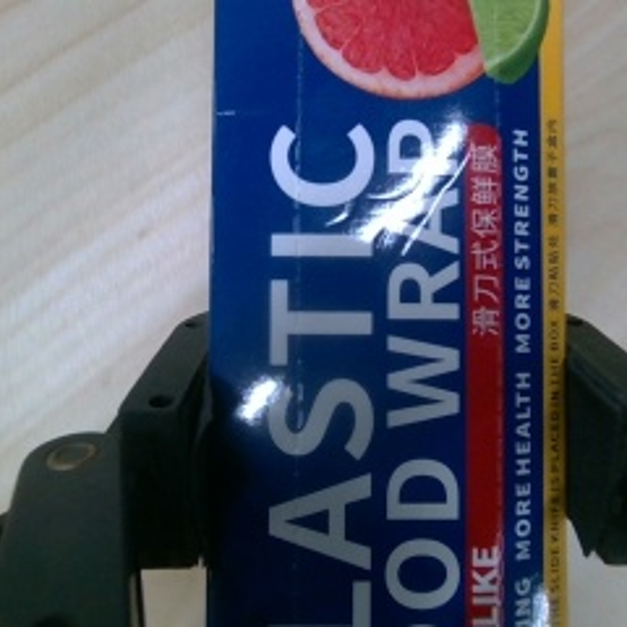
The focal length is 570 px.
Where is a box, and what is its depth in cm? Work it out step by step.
Position in the image: (387, 304)
Edges: (212, 313), (562, 313)
Span in pixels = 562 - 212 = 350 px
Real span: about 5.2 cm
Depth = focal length * real span / span in pixels = 570 * 5.2 / 350 = 8.5 cm
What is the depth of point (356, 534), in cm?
8.1
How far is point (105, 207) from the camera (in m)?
0.135
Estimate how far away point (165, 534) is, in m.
0.075
